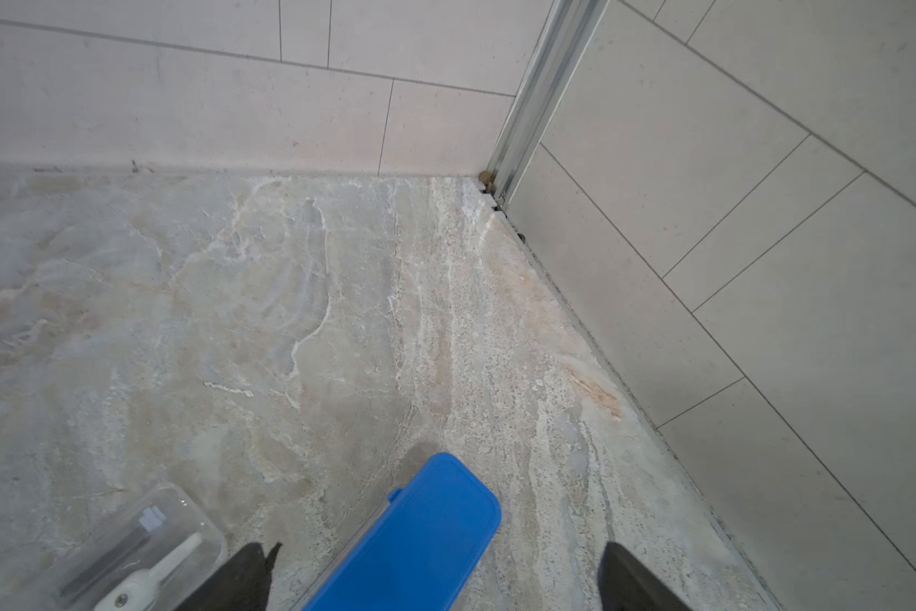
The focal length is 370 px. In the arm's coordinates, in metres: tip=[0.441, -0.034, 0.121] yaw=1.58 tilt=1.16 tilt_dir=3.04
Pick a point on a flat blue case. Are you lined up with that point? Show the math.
Flat blue case: pixel (400, 565)
Going straight down, the gripper lands at: (380, 600)
Error right in the image: about 0.008 m
Error up in the image: about 0.013 m
Image right, in the arm's axes = (cos(yaw), sin(yaw)) = (cos(1.58), sin(1.58)) = (-0.009, 1.000)
Image up, in the arm's axes = (-sin(yaw), cos(yaw)) = (-1.000, -0.009)
Move = error right * image right + error up * image up = 0.008 * (-0.009, 1.000) + 0.013 * (-1.000, -0.009) = (-0.013, 0.008) m
Target = tip + move = (0.441, -0.034) + (-0.013, 0.008) = (0.428, -0.026) m
Length of the move = sqrt((-0.013)^2 + 0.008^2) = 0.015 m
Lined up (within 0.02 m)? 0.015 < 0.02, so yes
